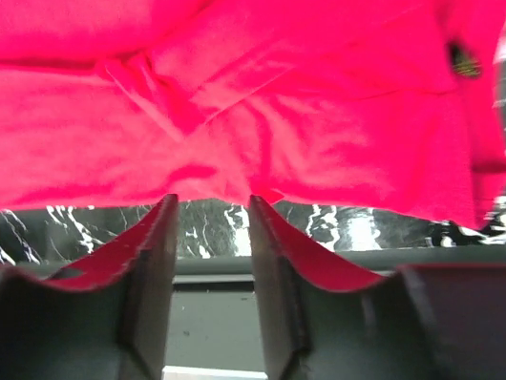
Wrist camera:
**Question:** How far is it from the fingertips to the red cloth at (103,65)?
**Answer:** 14.2cm

